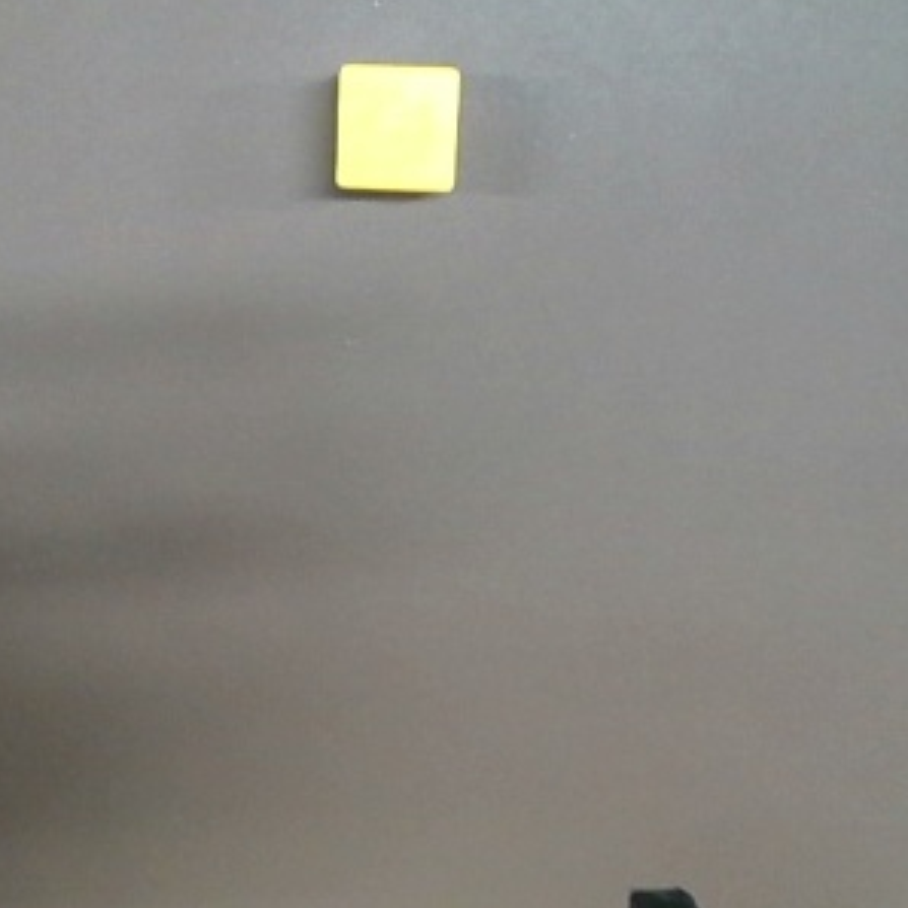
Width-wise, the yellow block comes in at 4.7 cm.
